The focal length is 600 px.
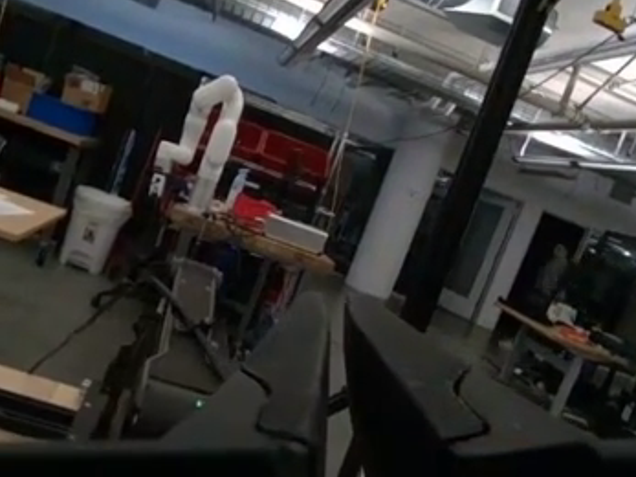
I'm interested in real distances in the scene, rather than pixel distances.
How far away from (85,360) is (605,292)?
14.330ft

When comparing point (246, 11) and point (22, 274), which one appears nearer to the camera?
point (22, 274)

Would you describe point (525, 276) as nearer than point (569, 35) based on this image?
No

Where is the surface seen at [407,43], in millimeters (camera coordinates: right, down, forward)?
(679, -1495, 4562)

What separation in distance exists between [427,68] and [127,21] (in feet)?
8.323

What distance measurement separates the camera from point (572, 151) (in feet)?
17.540

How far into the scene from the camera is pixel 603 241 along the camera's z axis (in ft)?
17.483

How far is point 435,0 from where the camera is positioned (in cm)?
368.6

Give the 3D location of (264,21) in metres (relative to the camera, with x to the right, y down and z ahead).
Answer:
(-0.435, -1.747, 4.719)

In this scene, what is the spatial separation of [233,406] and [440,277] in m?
0.830

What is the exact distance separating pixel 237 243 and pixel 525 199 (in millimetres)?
3790

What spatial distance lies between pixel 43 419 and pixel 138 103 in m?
4.234

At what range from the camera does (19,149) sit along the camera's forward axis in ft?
13.997

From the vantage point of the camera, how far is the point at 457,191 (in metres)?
0.862

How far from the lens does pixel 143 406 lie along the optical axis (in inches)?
15.45

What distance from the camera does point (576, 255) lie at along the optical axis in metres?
5.418

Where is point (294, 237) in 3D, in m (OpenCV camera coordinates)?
(-0.111, -0.005, 2.632)

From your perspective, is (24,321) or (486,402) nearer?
(486,402)

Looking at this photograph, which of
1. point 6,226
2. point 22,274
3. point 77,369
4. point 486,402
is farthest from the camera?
point 22,274

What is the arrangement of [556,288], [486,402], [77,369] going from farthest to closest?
[556,288]
[77,369]
[486,402]

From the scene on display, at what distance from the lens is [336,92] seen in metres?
5.372

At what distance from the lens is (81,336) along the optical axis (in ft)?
10.822

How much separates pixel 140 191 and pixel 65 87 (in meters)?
0.986
